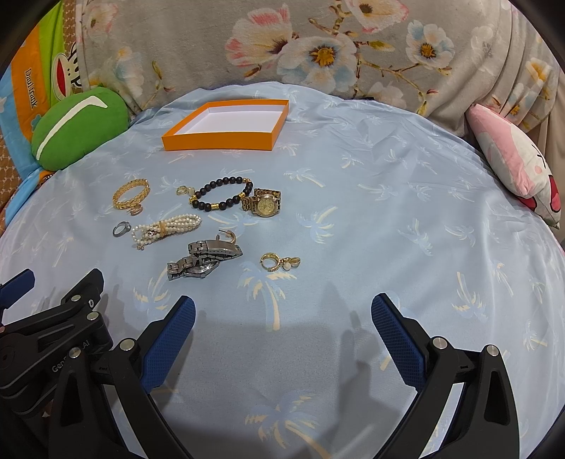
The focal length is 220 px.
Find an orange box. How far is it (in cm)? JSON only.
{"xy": [228, 125], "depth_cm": 40.7}
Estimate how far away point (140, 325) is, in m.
0.123
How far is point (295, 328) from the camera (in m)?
0.132
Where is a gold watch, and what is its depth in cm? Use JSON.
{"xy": [263, 203], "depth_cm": 20.4}
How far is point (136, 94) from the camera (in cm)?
46.3
